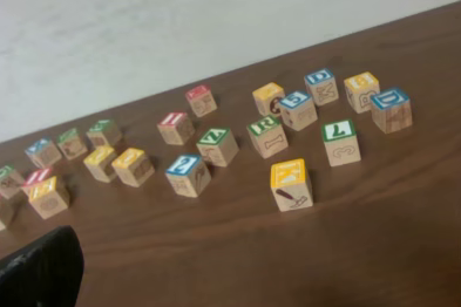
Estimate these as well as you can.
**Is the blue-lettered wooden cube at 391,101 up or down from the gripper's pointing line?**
down

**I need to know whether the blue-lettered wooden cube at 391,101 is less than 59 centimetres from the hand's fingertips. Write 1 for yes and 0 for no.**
1

